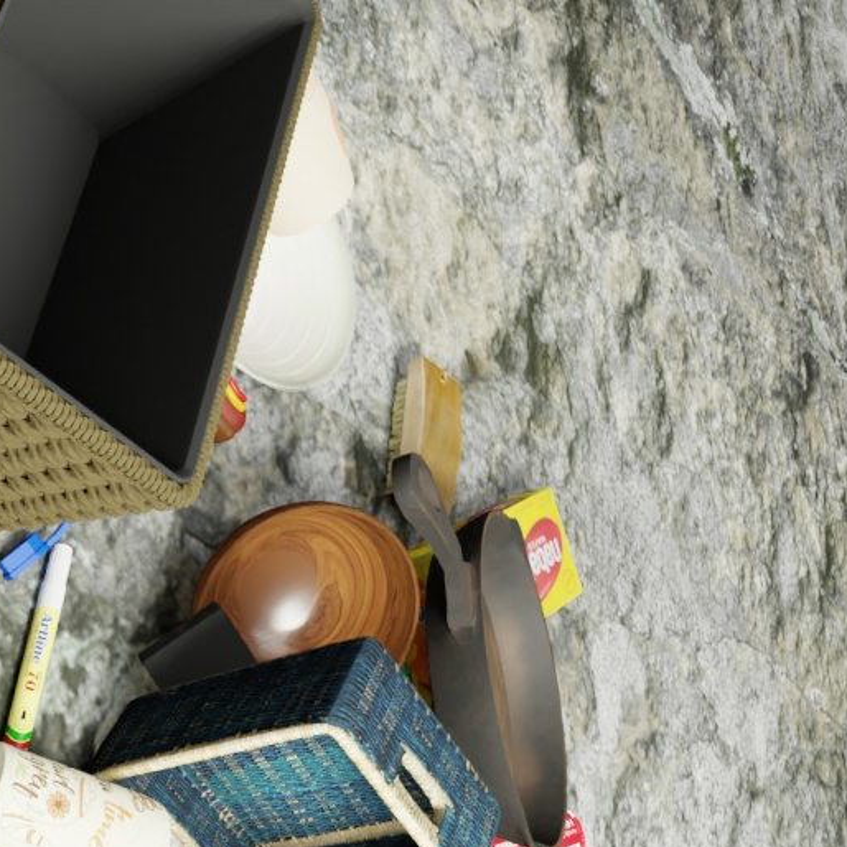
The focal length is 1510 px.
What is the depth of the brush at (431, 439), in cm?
112.2
